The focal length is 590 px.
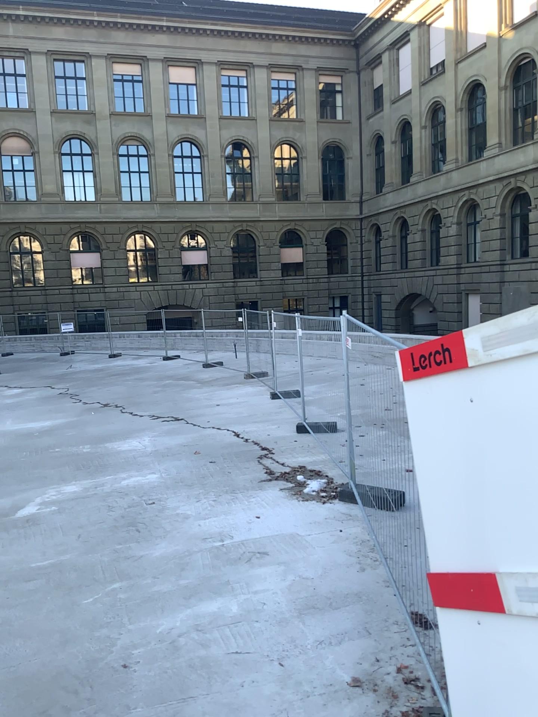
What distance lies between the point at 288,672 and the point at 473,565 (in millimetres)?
1812

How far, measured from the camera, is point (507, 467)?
2.17 meters

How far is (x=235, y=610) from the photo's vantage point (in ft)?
14.0

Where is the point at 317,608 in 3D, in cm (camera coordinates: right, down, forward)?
(35, 185, 427)

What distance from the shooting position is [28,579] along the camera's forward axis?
473 centimetres

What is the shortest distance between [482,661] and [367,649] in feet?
5.28

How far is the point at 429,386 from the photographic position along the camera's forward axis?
259 centimetres

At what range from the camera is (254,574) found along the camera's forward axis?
15.6ft

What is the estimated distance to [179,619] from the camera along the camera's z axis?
4.18 metres

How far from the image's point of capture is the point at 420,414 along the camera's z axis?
268cm

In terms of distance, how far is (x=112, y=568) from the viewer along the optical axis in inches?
192

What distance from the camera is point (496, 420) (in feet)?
7.25

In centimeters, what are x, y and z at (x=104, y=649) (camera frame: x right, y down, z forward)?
(-107, 196, 388)

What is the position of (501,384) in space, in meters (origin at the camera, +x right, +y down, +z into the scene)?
(0.86, 0.12, 2.18)
